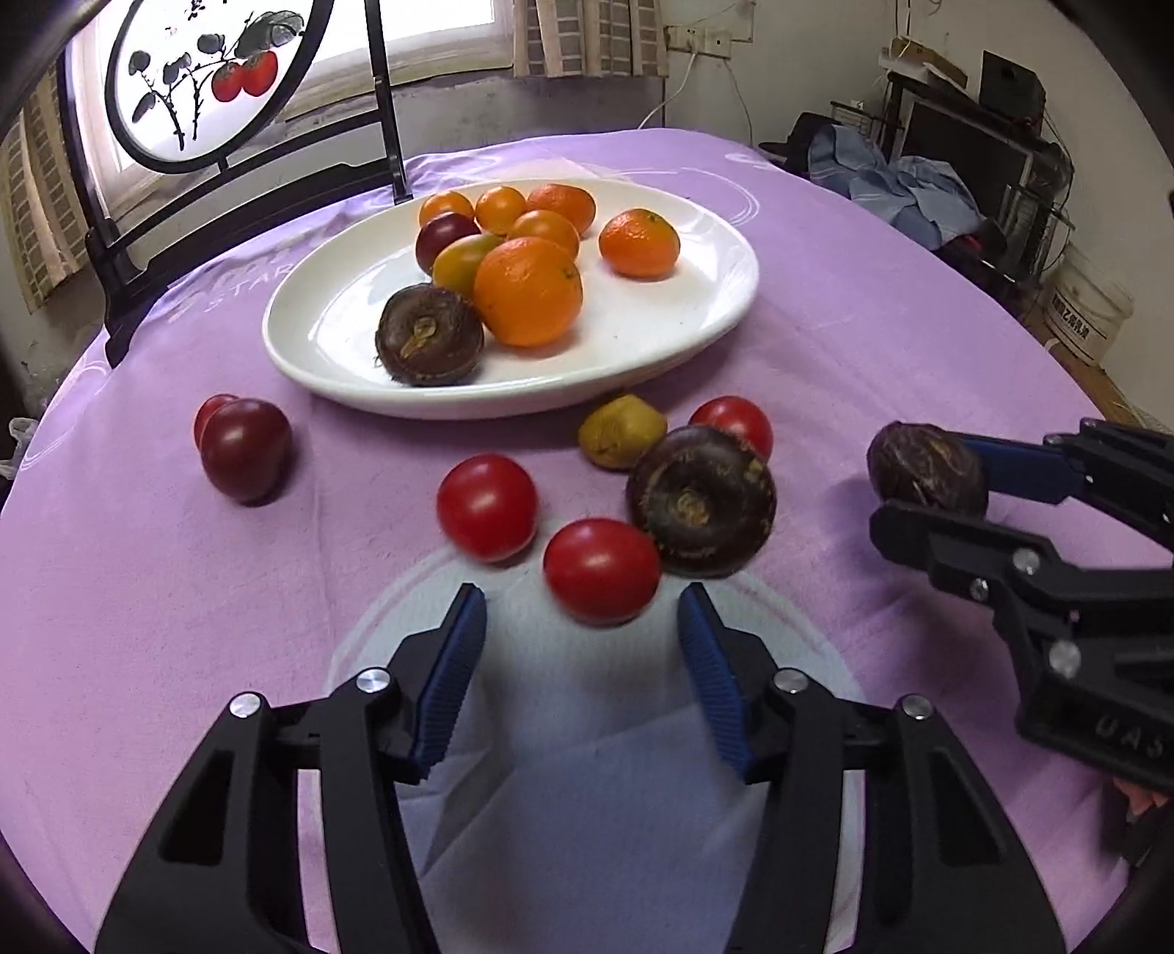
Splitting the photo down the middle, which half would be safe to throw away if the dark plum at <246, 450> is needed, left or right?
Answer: right
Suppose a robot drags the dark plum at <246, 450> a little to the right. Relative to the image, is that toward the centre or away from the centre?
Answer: toward the centre
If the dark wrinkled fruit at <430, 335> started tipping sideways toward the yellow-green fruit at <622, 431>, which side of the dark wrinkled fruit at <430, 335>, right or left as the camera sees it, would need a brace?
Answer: right
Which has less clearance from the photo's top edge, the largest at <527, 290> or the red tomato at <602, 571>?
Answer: the largest
